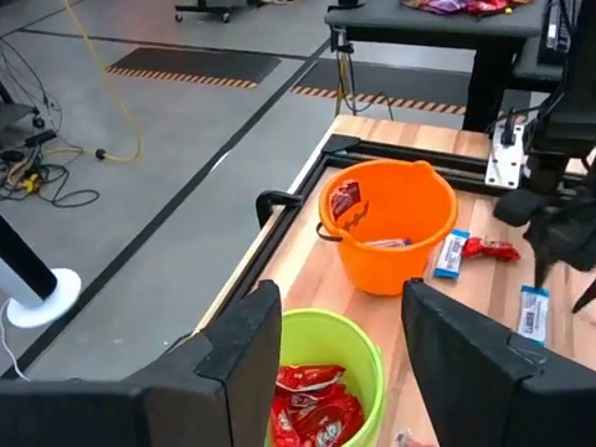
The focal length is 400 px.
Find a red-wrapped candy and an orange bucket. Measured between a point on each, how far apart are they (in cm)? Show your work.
Red-wrapped candy: pixel (478, 247), depth ≈ 57.7 cm
Orange bucket: pixel (400, 206), depth ≈ 58.1 cm
Gap across the image ≈ 12.7 cm
Depth gap = 58.1 − 57.7 = 0.4 cm
Total distance = √(gap across the image² + depth gap²) = √(12.7² + 0.4²) = 12.7 cm
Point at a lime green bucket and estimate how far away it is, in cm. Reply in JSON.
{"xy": [323, 340], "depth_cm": 44.0}
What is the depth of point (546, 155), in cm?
59.7
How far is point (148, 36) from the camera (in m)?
3.904
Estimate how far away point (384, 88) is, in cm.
265.5
